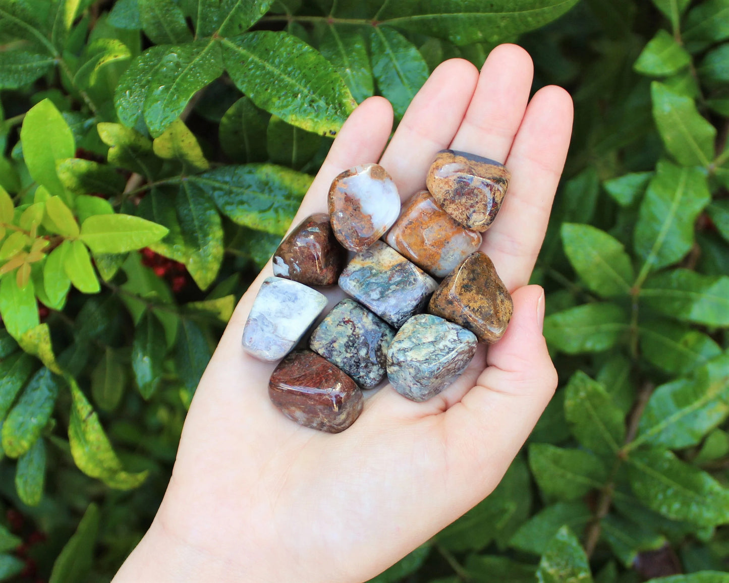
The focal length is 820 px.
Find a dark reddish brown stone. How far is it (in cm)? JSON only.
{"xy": [315, 393], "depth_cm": 23.4}
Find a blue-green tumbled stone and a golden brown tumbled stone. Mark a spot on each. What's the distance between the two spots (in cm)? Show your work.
Blue-green tumbled stone: pixel (428, 355), depth ≈ 23.2 cm
Golden brown tumbled stone: pixel (474, 299), depth ≈ 23.8 cm
Difference across the image ≈ 2.1 cm
Depth difference = 23.8 − 23.2 = 0.6 cm
Distance = √(difference across the image² + depth difference²) = √(2.1² + 0.6²) = 2.2 cm
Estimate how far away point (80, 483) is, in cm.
32.0
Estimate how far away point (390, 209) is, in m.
0.250
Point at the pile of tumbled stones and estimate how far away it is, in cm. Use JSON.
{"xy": [383, 290], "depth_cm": 25.1}
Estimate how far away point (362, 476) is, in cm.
21.8
